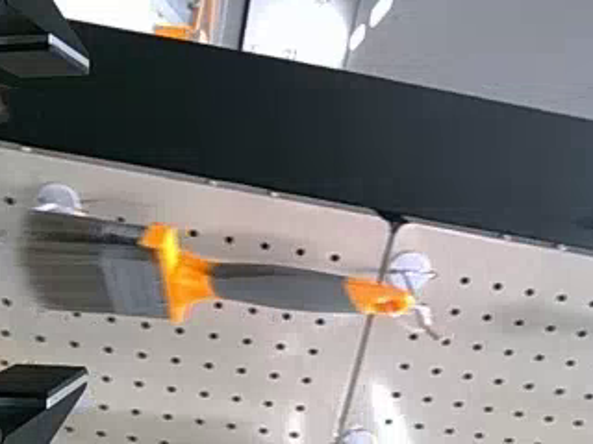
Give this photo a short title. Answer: Brush on a pegboard
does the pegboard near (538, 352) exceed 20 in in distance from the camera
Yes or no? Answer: No
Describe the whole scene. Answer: A brush with a dark and orange handle lies sideways against pale panels dotted with rows of small holes. A wide black band crosses the view above it, and dark gripper fingers poke in from the left edge. Beyond the band is a grey area with some bright and orange items.
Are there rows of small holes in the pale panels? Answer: Yes, the pale panels are covered in rows of small dark holes.
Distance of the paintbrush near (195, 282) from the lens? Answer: Estimated at 9.1 in.
